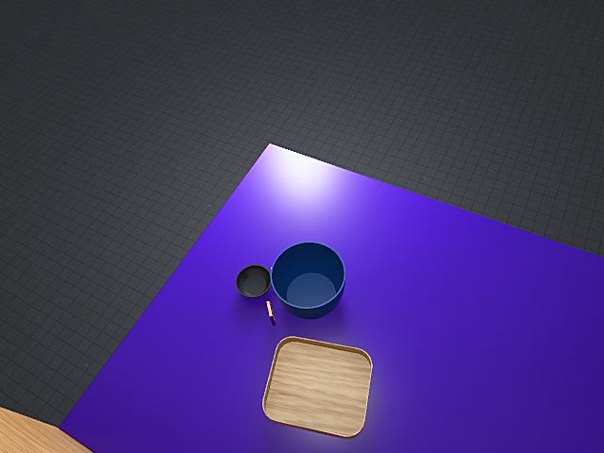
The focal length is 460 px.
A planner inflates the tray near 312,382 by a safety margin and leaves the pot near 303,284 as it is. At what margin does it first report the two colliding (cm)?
4.2 cm
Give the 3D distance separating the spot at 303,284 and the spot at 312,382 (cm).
23.3 cm
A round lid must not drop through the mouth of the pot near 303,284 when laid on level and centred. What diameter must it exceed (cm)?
15.9 cm
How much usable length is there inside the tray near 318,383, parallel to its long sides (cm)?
20.5 cm
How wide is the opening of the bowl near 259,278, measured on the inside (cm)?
8.2 cm
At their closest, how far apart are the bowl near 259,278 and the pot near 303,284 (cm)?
2.2 cm
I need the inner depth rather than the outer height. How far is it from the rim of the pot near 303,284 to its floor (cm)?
10.8 cm
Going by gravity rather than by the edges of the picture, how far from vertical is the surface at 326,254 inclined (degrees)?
4 degrees
